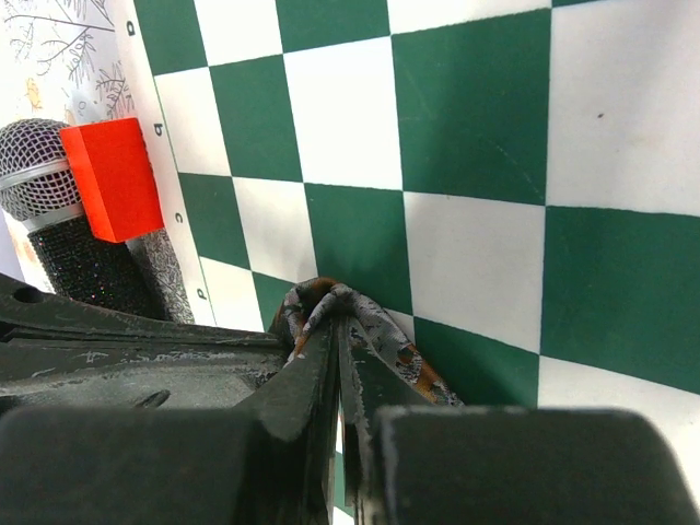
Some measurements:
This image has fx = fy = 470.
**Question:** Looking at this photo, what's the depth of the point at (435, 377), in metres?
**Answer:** 0.136 metres.

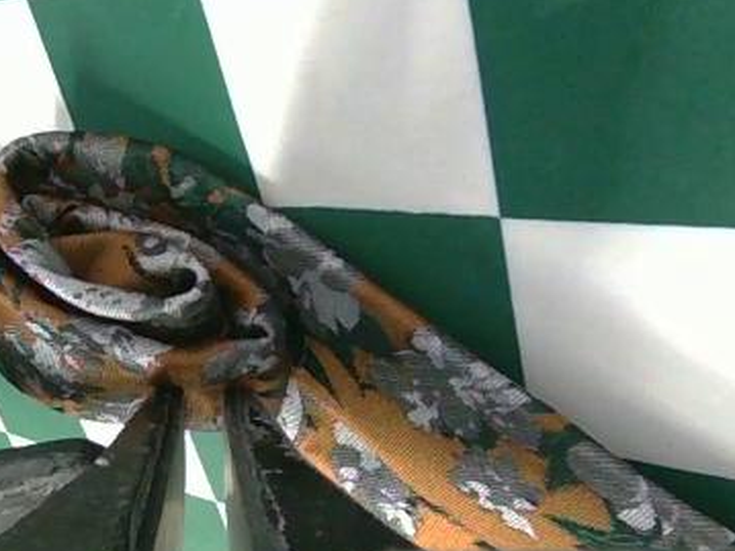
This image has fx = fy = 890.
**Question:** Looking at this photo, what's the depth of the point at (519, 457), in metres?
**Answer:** 0.120 metres.

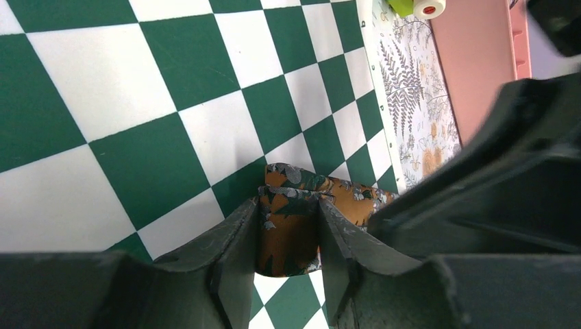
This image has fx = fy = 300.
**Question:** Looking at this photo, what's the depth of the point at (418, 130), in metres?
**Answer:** 0.345 metres.

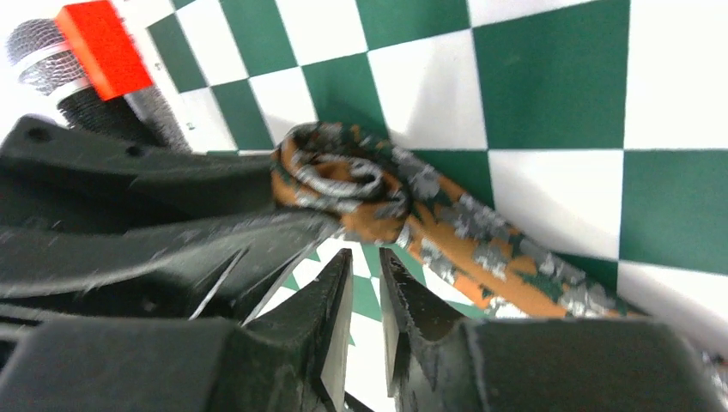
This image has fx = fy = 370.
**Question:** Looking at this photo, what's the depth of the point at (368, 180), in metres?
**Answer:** 0.132 metres.

